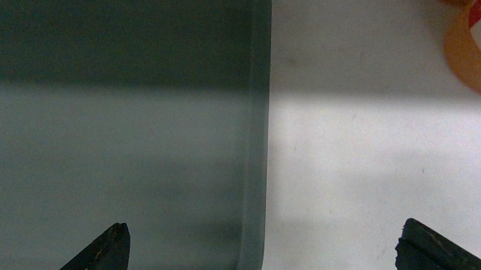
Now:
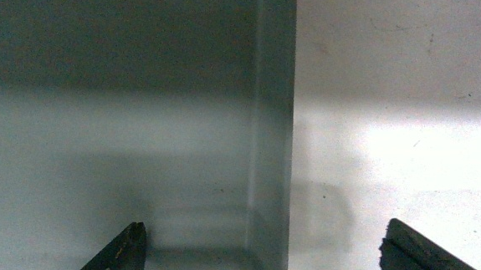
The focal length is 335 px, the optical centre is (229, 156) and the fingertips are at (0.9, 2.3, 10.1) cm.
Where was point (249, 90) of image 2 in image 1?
[246, 89]
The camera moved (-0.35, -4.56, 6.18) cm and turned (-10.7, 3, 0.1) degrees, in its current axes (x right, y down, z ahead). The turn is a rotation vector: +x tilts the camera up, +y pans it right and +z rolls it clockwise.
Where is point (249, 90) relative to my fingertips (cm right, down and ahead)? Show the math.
In image 1: (246, 89)
Lens distortion: small
With the camera's turn undone = (246, 89) rotated by (10.7, -3, -0.1) degrees = (229, 21)
Shift in y = 21 - 90 = -69 px
Pixels from centre = 21 - 156 = -135 px
Depth = (focal length * move down - pixels from centre * move ahead) / shift = (335 * (-4.56) - (-135) * 6.18) / (-69) = (-1527.6 - (-834.3)) / (-69) = -693.3 / (-69) = 10.0 cm
Right of the camera = (x - centre x) * depth / focal length = (249 - 229) * 10.0 / 335 = 0.6 cm
Down from the camera = (y - centre y) * depth / focal length = (90 - 156) * 10.0 / 335 = -2.0 cm
Offset = (right, down, depth) - fingertips = (0.6, -2.0, 10.0) - (0.9, 2.3, 10.1) = (-0.3, -4.3, -0.1) cm
Between the fingers? no
